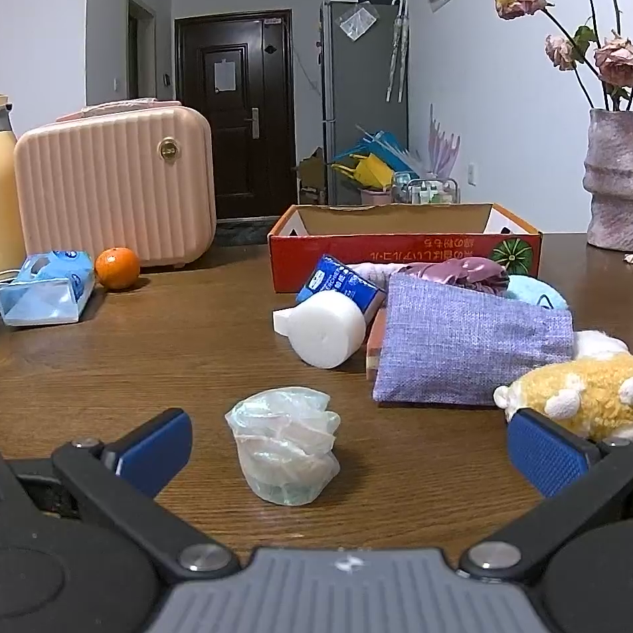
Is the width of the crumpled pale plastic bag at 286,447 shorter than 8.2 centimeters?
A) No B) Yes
B)

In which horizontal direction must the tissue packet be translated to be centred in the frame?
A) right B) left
A)

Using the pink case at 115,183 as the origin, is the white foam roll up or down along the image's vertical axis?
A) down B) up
A)

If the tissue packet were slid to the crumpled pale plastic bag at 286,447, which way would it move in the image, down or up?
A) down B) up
A)

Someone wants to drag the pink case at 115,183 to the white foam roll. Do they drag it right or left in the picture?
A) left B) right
B)

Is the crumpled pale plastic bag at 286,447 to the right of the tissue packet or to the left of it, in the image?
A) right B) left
A)

